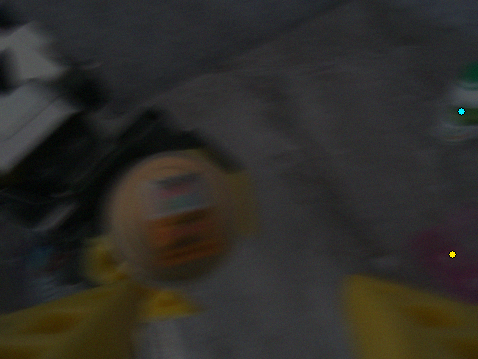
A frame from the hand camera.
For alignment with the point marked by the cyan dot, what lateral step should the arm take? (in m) right 0.286
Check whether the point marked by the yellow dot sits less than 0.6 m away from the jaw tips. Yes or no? Yes.
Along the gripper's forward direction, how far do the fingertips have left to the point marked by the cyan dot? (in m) 0.303
